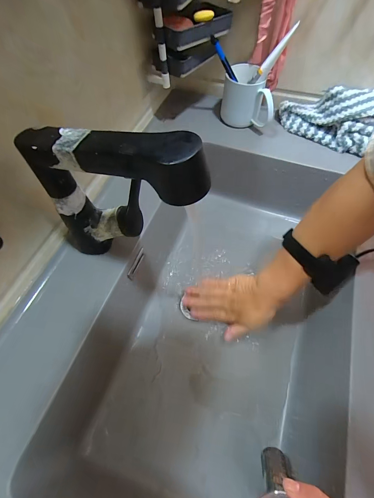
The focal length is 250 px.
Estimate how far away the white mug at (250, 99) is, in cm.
52.8
